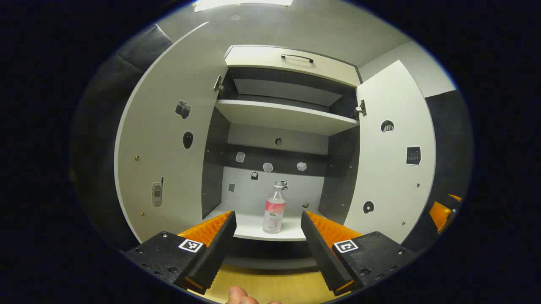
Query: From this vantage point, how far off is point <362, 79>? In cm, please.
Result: roughly 38 cm
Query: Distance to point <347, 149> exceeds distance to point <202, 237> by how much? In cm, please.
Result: roughly 37 cm
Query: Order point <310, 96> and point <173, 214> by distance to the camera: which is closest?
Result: point <173, 214>
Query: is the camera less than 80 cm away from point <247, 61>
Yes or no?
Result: yes
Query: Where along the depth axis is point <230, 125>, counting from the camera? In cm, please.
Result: roughly 61 cm
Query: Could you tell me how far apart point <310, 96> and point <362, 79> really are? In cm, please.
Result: roughly 28 cm
